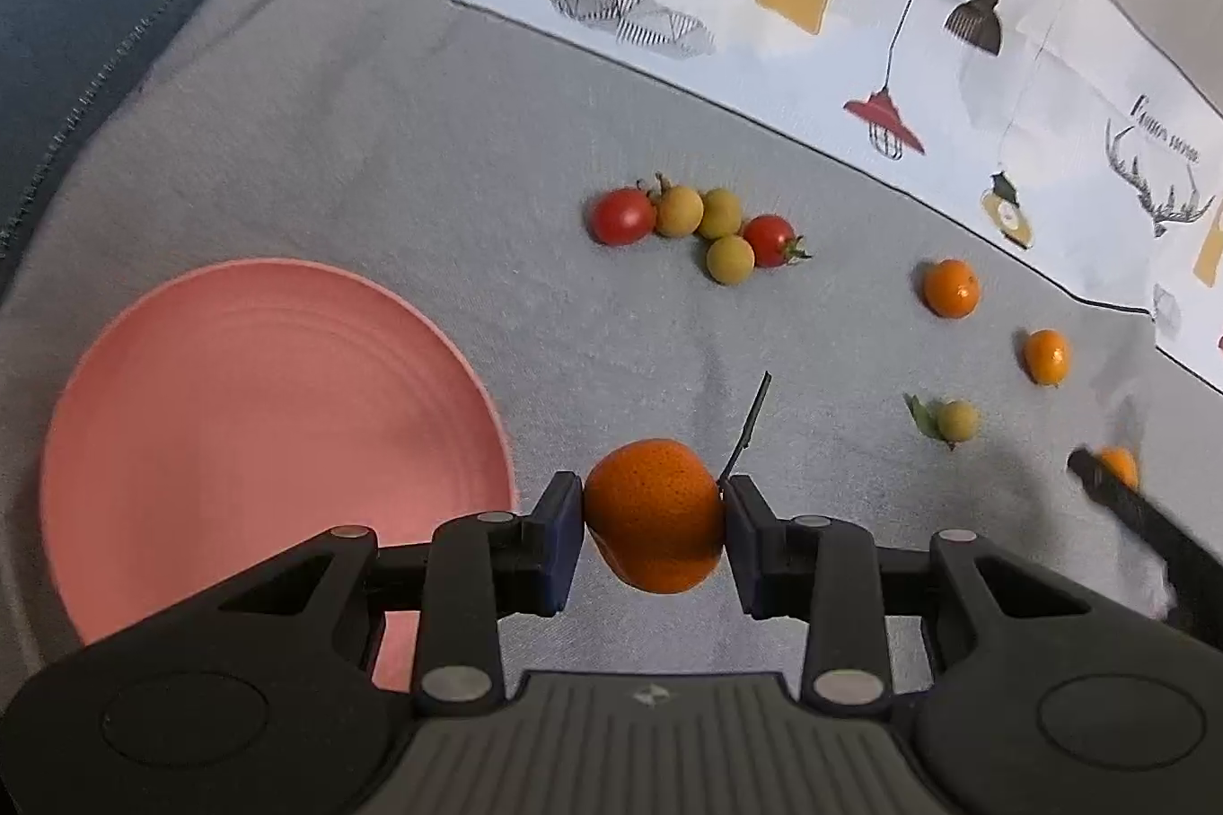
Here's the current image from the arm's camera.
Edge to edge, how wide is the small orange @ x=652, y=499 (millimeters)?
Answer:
About 28 millimeters, judging by the image.
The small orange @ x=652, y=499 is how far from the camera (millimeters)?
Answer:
About 133 millimeters.
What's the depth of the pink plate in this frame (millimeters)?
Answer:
238 millimeters.
